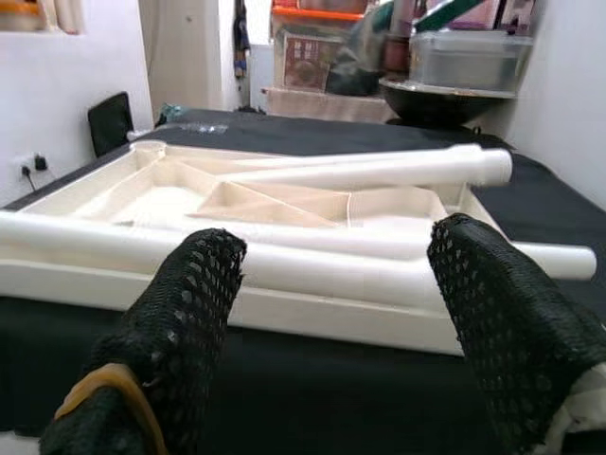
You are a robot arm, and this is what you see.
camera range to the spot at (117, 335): 6.0 cm.
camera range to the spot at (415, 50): 113.0 cm.
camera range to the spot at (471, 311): 7.8 cm.
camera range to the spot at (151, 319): 6.3 cm.
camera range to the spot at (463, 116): 105.3 cm.
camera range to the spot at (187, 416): 6.5 cm.
